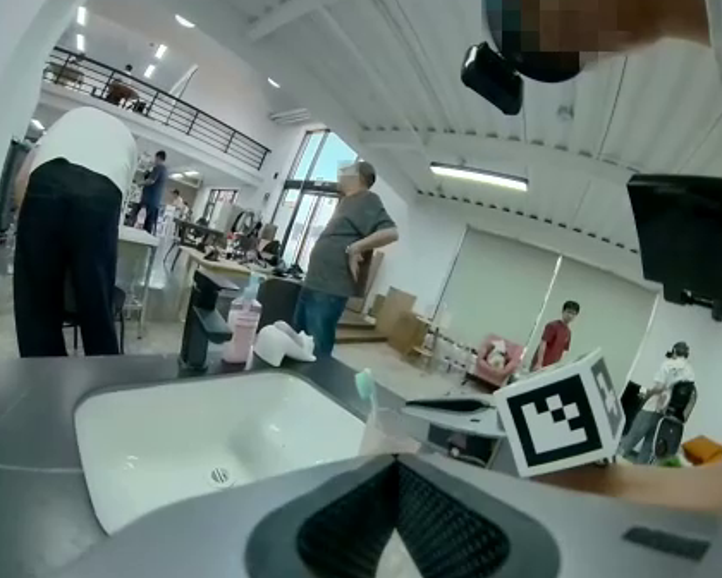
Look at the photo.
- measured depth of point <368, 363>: 3.11 m.
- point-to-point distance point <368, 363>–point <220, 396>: 2.80 m.
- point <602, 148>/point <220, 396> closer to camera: Point <220, 396>.
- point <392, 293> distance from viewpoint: 4.68 m.
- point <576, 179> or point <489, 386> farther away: Point <489, 386>.
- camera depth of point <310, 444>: 0.46 m.
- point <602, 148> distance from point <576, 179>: 0.67 m.
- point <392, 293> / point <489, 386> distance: 2.30 m.
